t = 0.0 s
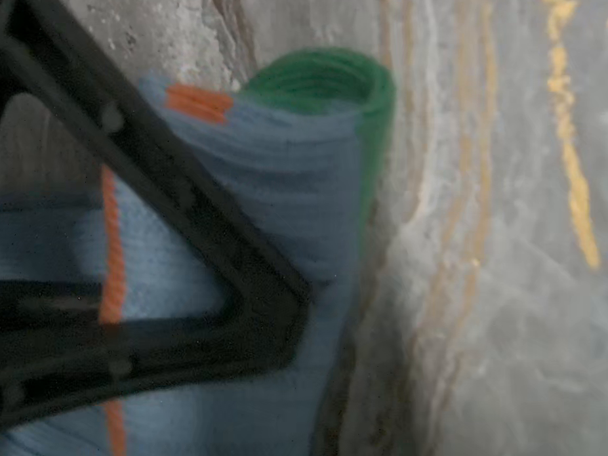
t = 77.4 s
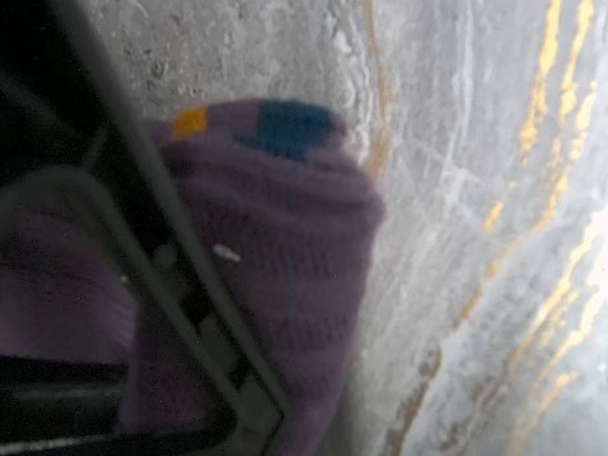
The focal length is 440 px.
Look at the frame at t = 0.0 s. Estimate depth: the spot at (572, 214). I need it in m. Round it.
0.08 m.
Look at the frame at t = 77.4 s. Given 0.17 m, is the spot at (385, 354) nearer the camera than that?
Yes.
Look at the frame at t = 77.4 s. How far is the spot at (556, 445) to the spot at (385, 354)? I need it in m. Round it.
0.03 m.
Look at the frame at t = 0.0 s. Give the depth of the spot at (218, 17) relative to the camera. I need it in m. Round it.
0.10 m.
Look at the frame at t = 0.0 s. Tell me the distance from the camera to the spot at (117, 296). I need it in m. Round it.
0.07 m.
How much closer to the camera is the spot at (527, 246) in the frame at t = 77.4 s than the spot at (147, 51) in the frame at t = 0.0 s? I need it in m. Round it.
0.02 m.
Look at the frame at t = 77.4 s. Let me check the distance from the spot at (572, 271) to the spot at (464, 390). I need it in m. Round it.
0.03 m.
